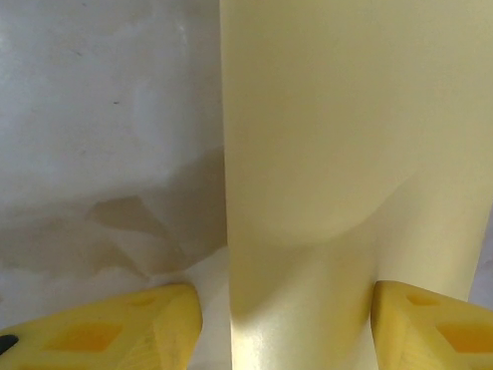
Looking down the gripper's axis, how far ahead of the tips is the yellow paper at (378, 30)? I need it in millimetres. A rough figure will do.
The yellow paper is 15mm ahead.
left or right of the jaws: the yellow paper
Right for the yellow paper.
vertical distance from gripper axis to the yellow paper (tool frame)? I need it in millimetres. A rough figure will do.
Shift 60mm up to line up.
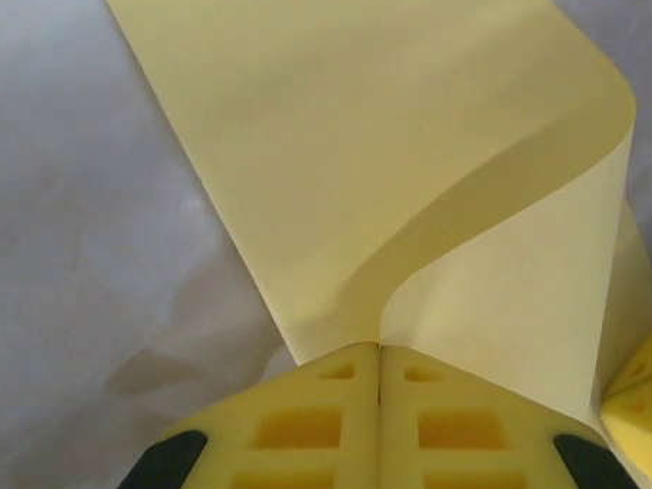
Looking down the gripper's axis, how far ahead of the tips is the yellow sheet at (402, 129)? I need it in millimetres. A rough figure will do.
The yellow sheet is 48mm ahead.
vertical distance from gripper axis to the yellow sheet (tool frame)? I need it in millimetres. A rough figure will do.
Shift 25mm up to line up.
